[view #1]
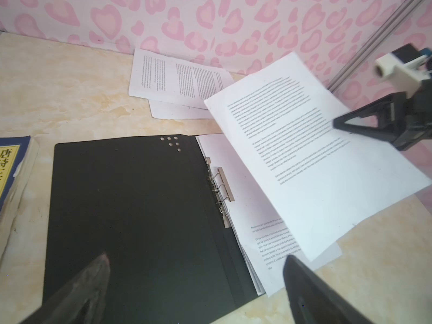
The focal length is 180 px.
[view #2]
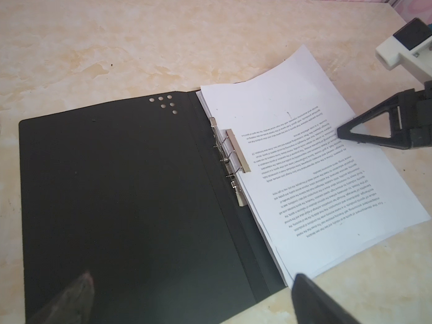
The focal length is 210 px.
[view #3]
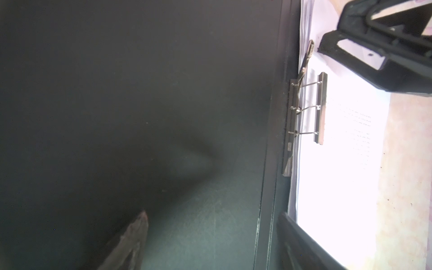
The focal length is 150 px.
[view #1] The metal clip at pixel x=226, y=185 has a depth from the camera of 35.0 centimetres.
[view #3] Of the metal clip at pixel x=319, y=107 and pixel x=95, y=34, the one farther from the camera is the metal clip at pixel x=319, y=107.
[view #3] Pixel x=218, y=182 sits 12.2 centimetres from the camera.
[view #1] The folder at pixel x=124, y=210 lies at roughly 27.3 centimetres from the camera.
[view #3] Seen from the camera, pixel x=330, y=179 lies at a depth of 19.6 centimetres.
